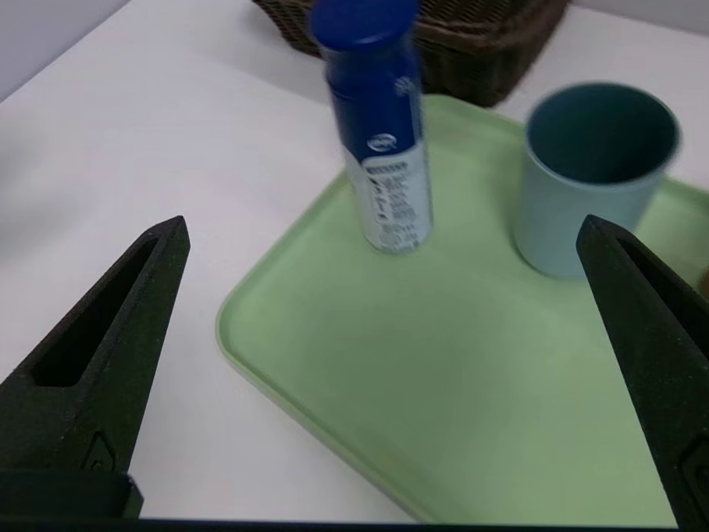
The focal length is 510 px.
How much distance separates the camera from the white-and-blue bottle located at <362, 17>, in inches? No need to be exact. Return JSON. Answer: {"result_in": 9}
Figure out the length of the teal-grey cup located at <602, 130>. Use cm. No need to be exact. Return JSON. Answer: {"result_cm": 11}
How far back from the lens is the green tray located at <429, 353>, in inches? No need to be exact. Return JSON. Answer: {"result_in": 12}
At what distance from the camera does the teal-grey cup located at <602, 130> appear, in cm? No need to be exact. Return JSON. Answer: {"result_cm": 28}
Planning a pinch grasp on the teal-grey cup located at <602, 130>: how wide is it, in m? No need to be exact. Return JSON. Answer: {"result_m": 0.07}
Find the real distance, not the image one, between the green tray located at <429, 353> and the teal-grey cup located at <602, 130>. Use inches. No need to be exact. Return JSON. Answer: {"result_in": 6}
